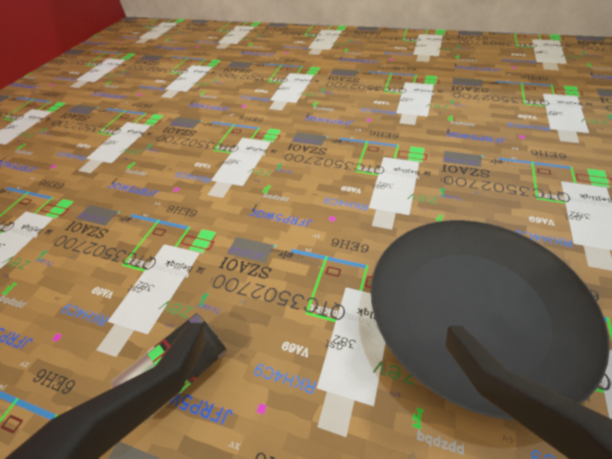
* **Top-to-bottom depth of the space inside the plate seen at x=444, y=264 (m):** 0.013 m
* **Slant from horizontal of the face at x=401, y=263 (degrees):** 23 degrees
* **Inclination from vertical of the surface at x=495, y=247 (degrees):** 67 degrees
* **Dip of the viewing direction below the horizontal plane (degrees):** 49 degrees
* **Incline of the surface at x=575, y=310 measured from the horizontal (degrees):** 25 degrees
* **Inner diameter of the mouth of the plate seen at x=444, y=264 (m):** 0.145 m
